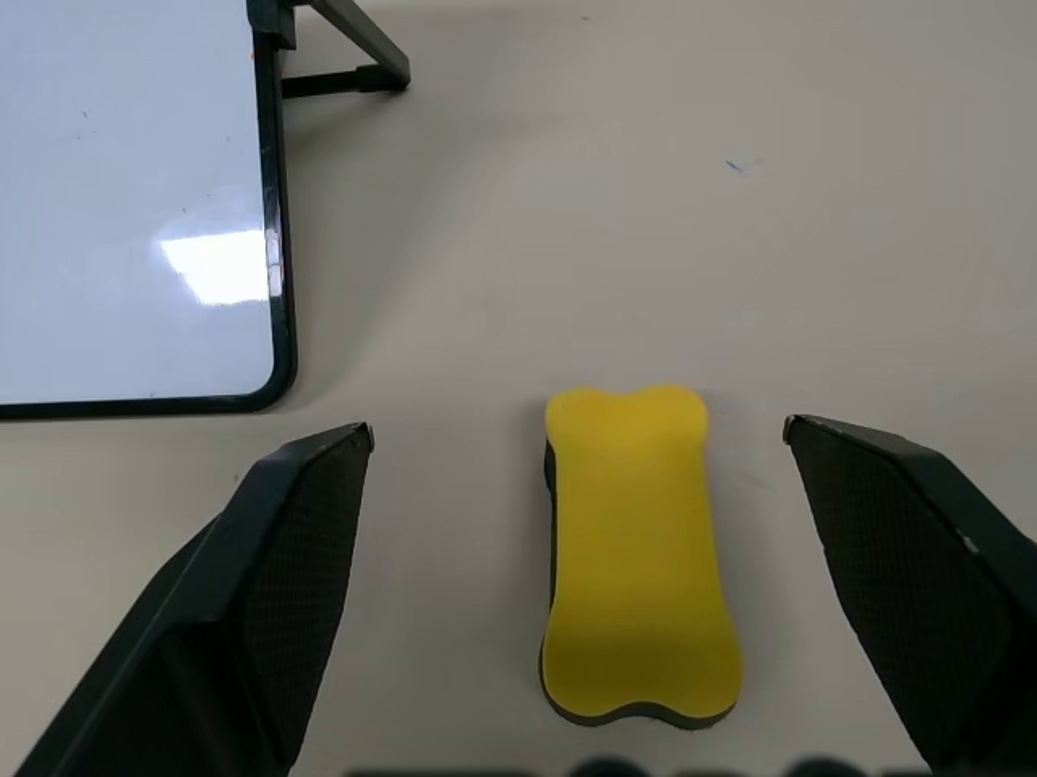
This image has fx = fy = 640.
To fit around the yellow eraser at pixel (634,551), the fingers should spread 3 centimeters.
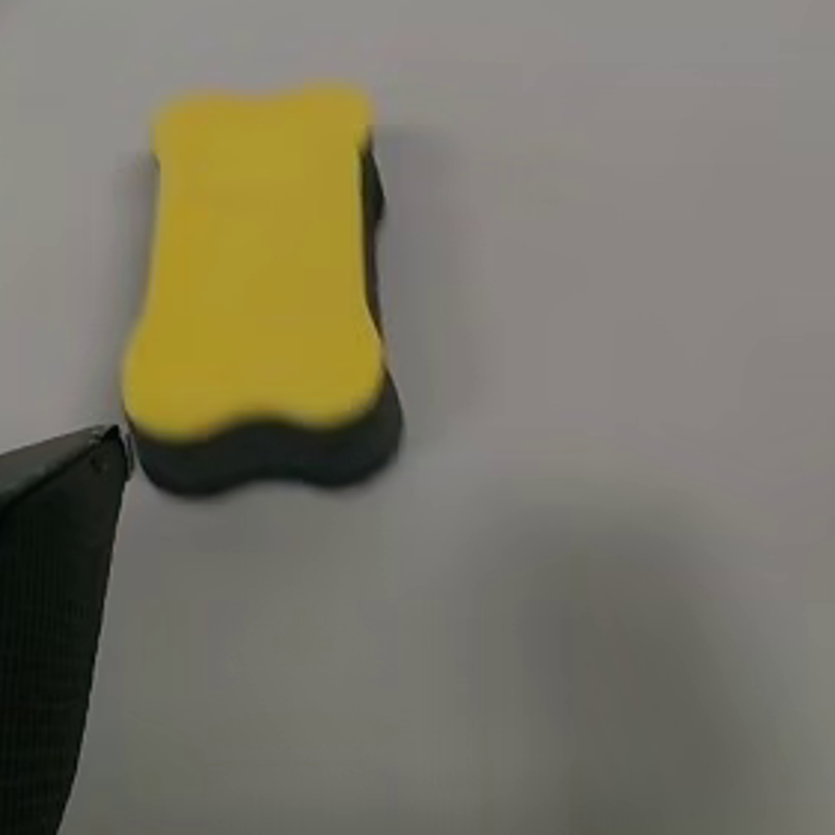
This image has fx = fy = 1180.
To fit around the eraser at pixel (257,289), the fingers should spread 3 centimeters.
